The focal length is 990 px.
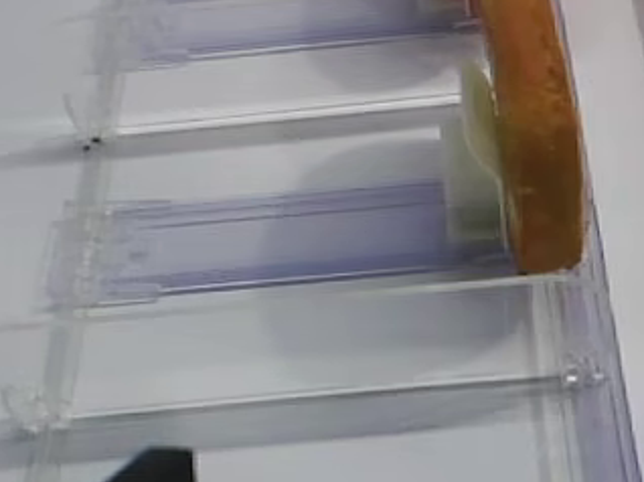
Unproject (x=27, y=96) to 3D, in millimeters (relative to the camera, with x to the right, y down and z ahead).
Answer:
(-118, -58, 423)

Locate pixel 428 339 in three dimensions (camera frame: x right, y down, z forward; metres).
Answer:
(0.036, 0.033, 0.331)

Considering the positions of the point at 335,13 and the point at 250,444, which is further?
the point at 335,13

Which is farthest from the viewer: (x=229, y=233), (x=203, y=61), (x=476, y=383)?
(x=203, y=61)

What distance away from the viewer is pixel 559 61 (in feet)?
0.814

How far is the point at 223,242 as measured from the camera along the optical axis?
1.212ft

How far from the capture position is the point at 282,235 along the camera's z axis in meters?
0.366

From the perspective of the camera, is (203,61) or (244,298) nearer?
(244,298)

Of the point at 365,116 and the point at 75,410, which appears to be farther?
the point at 365,116

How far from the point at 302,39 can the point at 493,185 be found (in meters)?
0.152

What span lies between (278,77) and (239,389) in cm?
14.0

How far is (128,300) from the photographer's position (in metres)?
0.361

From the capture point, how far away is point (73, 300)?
365 millimetres

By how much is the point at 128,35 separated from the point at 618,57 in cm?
20.4

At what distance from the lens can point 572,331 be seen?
0.323m

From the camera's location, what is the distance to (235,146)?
1.289 feet

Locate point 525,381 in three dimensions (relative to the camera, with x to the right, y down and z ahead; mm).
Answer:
(66, 46, 316)

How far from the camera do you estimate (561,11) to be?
398 mm

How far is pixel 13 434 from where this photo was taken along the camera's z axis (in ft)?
1.114

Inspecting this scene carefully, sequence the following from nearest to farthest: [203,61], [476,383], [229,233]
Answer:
[476,383]
[229,233]
[203,61]

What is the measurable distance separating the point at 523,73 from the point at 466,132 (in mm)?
46

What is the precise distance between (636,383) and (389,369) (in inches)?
3.18

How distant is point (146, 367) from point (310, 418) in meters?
0.061
